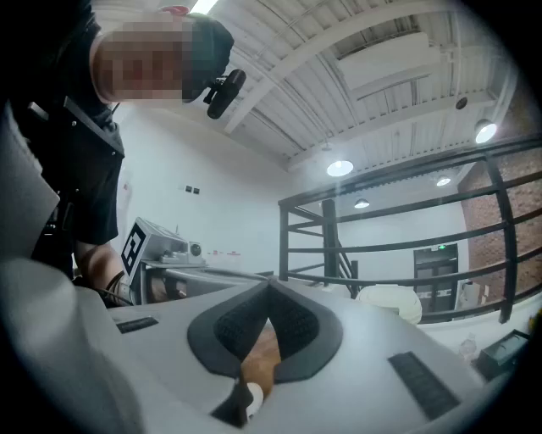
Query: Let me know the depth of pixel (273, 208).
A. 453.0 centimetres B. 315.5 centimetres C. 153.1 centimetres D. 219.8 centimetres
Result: B
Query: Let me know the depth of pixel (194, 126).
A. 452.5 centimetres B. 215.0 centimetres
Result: B
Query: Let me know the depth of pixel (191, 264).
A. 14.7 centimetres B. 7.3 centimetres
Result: A
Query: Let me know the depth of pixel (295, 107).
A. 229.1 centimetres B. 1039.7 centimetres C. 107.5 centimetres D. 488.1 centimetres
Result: A
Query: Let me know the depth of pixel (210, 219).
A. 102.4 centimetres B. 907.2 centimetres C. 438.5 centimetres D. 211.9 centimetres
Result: D
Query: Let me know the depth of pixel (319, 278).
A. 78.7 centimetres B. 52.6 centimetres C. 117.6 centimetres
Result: A
